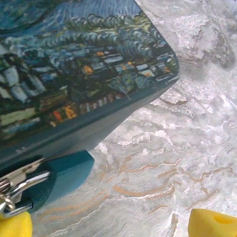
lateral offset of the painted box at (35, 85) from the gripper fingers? Left by 0.8 in
